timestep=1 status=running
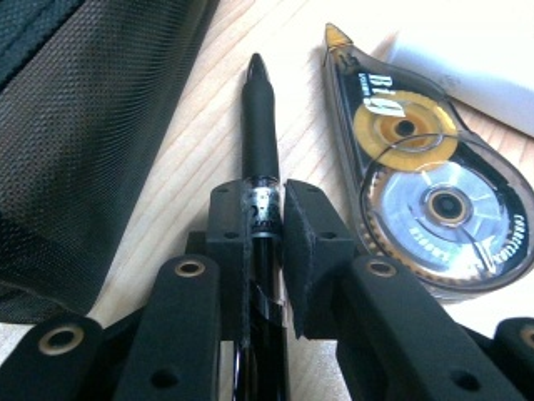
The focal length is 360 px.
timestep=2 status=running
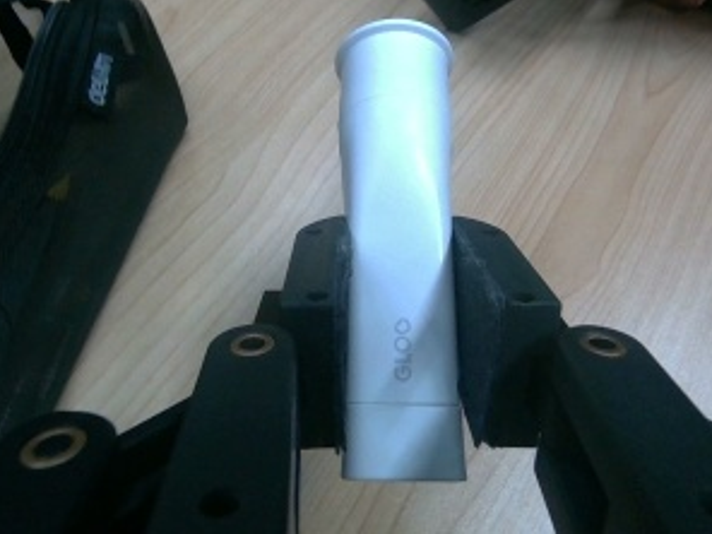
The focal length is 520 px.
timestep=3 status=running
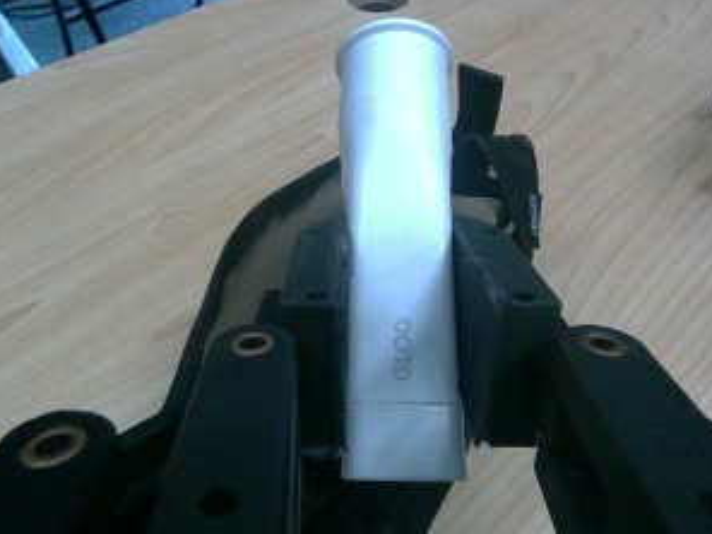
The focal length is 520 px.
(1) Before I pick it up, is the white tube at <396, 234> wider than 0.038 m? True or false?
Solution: false
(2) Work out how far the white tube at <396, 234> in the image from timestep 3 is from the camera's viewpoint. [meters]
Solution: 0.102 m
